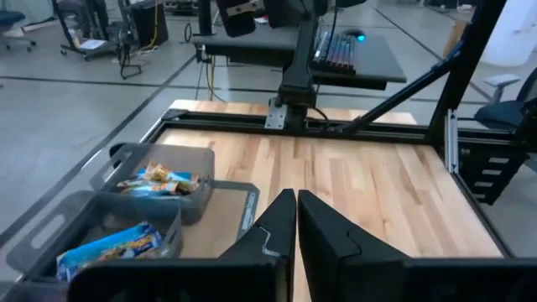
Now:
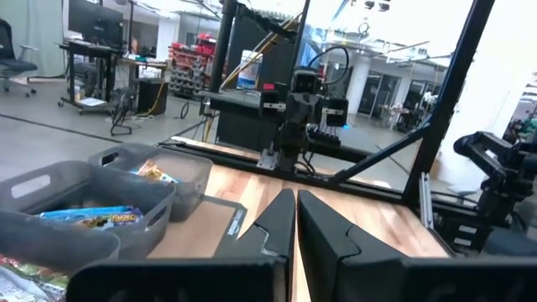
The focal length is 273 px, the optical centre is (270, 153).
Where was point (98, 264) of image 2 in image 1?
on the gripper
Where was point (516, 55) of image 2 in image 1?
out of view
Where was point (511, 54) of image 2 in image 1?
out of view
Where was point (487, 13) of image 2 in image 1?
out of view
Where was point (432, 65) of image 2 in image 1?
out of view
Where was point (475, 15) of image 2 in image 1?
out of view
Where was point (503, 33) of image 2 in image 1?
out of view
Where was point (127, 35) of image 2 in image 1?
out of view
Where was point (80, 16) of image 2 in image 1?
out of view
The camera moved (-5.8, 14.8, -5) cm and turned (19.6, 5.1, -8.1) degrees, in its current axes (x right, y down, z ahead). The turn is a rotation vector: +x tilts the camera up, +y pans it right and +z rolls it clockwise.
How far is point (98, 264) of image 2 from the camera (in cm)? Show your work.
Same point in image 1: it moves with the camera, so can't triangulate
Depth ≈ 3.5 cm
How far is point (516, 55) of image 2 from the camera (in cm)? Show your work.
Same point in image 1: out of view, so can't triangulate
Depth ≈ 289.2 cm
